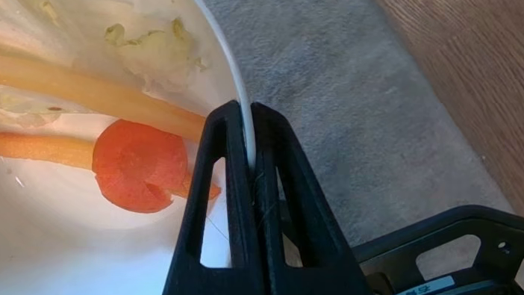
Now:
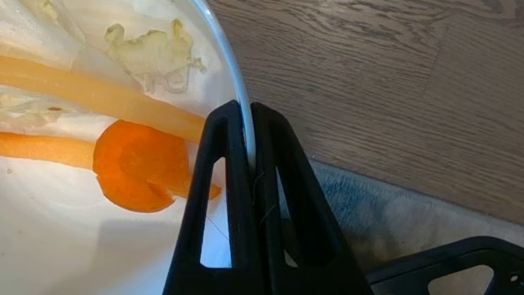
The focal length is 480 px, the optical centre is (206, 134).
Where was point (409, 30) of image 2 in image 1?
out of view
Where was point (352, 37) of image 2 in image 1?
out of view
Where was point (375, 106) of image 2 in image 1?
[498, 45]
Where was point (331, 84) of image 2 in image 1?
[463, 7]
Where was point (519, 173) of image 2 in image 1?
out of view
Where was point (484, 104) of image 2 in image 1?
out of view
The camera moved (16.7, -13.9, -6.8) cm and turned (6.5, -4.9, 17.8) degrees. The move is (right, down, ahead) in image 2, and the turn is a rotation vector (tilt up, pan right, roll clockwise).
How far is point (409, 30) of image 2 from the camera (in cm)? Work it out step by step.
In image 1: out of view, so can't triangulate
Depth by eye ~ 68.9 cm
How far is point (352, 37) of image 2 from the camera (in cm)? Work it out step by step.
In image 1: out of view, so can't triangulate
Depth by eye ~ 70.8 cm
